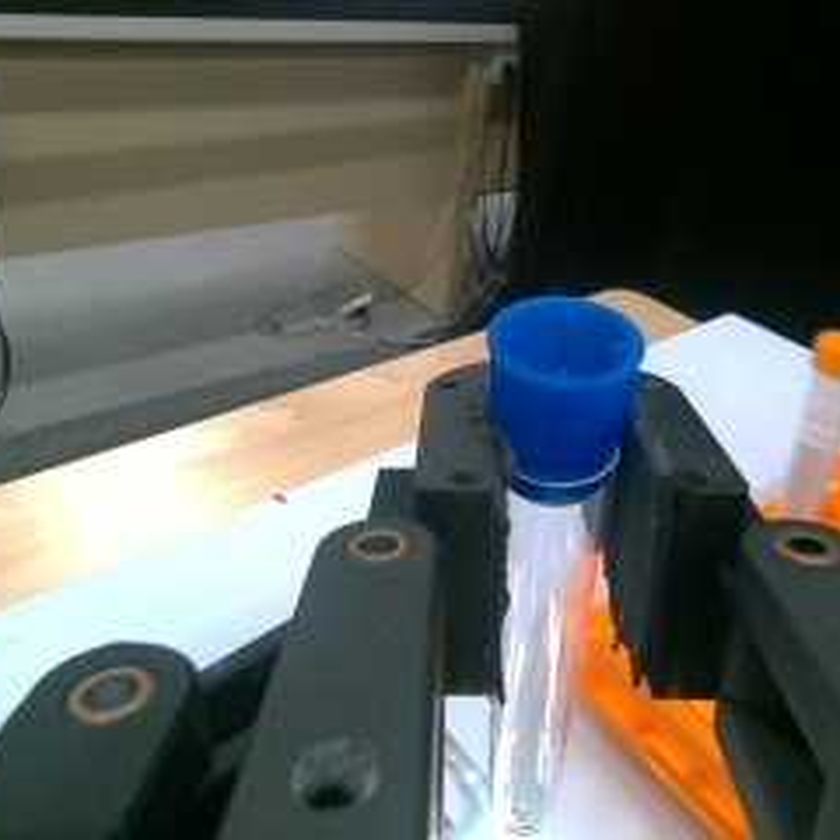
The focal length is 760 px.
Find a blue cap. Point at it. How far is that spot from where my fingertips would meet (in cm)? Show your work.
Where the fingertips would meet: at (535, 433), depth ≈ 11.2 cm
Blue cap: at (565, 341), depth ≈ 8.7 cm
Forward = object depth - fingertip depth = 8.7 - 11.2 = -2.5 cm
Right of the fingertips ≈ 0.1 cm
Down from the fingertips ≈ -1.1 cm
Total distance = √(forward² + right² + down²) = √((-2.5)² + 0.1² + (-1.1)²) = 2.7 cm
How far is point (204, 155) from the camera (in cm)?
143.2
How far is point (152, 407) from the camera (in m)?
1.534
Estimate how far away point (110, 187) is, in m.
1.352
